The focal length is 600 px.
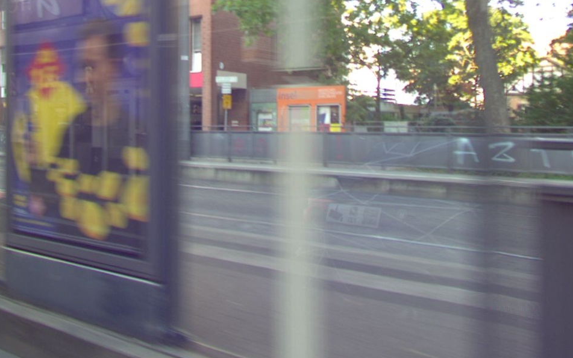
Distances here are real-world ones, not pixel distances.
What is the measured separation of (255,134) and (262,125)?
0.24 feet

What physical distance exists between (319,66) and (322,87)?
0.25 feet

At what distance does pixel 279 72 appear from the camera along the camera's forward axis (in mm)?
2416

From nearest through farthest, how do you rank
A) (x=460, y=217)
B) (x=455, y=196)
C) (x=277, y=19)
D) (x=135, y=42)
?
(x=277, y=19) < (x=135, y=42) < (x=460, y=217) < (x=455, y=196)

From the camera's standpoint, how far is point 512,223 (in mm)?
8535

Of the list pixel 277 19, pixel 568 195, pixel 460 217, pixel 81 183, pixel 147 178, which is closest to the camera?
pixel 277 19

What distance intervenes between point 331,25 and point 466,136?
11.1 metres

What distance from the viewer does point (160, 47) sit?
2.65 metres

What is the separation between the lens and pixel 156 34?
2668mm

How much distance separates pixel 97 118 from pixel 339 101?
1.32 m

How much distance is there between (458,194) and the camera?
10.7 metres

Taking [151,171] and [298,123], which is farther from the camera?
[151,171]

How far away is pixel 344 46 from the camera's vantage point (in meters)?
2.32

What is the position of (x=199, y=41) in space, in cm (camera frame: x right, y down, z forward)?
(-40, -62, 275)

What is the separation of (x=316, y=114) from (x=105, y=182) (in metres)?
11.6

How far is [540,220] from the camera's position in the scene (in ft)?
28.6

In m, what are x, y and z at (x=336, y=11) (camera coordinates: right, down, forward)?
(0.19, -0.62, 2.28)

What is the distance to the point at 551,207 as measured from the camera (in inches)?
393

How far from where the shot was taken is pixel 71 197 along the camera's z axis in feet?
34.0

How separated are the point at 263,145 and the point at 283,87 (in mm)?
239

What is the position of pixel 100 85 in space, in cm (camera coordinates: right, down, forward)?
(-94, -46, 294)

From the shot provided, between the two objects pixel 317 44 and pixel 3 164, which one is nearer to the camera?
pixel 317 44

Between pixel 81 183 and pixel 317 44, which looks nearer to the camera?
pixel 317 44
